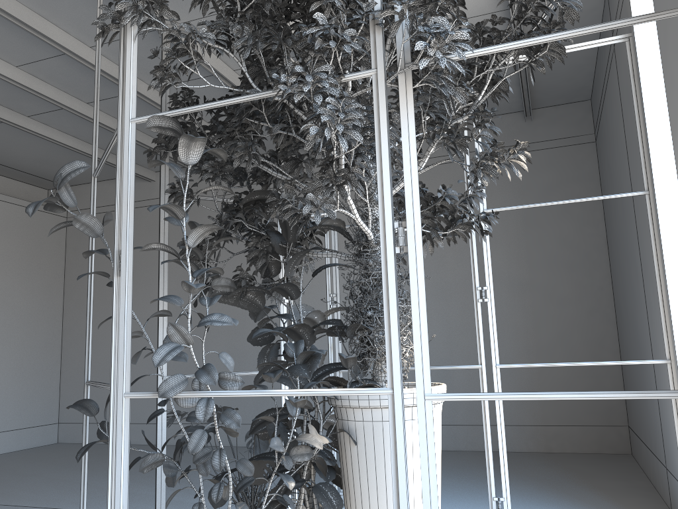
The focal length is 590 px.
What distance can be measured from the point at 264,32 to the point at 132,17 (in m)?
0.56

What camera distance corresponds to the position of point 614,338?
6984mm

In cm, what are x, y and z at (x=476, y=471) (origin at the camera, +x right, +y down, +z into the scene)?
(143, 226, 612)

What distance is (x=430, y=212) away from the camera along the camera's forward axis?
11.0 feet

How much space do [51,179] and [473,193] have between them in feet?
27.7

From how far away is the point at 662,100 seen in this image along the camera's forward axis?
3922mm

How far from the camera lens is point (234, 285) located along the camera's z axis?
2.78 meters

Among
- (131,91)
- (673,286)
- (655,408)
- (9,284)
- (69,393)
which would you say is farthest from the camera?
(69,393)

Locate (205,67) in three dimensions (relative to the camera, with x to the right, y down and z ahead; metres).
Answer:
(-1.35, -1.89, 5.96)

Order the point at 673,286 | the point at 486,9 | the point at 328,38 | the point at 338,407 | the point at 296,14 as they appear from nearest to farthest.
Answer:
the point at 328,38, the point at 338,407, the point at 296,14, the point at 673,286, the point at 486,9

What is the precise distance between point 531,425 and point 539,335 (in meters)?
1.10

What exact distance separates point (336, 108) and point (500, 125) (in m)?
6.27

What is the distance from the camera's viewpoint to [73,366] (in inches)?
382

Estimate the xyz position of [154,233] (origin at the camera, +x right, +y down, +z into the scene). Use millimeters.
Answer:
(-2988, -338, 9513)

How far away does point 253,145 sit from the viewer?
2726 mm

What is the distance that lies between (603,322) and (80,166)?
250 inches

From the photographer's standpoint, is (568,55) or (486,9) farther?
(568,55)

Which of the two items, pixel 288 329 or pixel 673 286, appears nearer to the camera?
pixel 288 329

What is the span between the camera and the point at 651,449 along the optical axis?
5129 millimetres

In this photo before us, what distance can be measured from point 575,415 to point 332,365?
5.12 metres

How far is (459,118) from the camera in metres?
2.80

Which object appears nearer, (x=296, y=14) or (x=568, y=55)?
(x=296, y=14)

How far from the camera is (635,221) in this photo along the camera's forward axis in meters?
4.81
